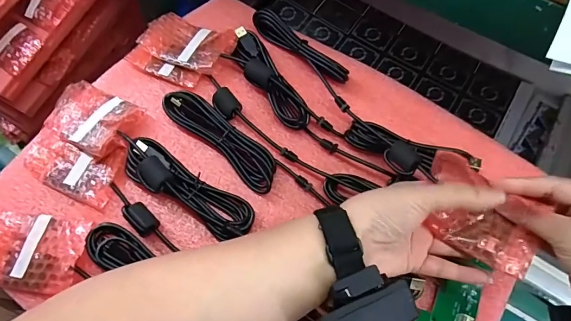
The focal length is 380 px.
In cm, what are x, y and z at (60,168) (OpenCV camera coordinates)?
(-23.1, 0.8, 38.7)

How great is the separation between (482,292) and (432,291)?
5.6 centimetres

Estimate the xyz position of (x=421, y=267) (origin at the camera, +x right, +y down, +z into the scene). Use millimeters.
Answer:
(116, 91, 322)

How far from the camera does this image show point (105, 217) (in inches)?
14.81

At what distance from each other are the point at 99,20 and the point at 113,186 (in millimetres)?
400

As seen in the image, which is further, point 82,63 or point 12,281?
point 82,63

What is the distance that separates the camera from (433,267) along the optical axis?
1.042 feet

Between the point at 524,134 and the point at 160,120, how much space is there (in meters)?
0.705

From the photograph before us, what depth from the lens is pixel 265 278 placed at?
0.260 m

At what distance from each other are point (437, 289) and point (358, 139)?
0.173m

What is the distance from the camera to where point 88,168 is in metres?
0.383

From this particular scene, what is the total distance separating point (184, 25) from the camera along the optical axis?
1.531ft

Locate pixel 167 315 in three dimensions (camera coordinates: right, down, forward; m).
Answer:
(-0.076, 0.100, 0.243)

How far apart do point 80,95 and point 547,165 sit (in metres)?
0.784

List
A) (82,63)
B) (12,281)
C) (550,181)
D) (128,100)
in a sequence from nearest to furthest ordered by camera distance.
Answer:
(550,181), (12,281), (128,100), (82,63)

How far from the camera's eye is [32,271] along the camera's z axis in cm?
34.8

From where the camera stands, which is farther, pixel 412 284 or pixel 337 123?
pixel 337 123

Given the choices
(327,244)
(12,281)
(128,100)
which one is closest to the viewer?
(327,244)

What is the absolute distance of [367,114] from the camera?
0.447 metres

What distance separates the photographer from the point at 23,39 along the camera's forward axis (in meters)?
0.563

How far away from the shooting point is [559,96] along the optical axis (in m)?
0.797

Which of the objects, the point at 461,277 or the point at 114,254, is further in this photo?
the point at 114,254

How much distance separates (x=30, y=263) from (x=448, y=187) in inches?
14.66
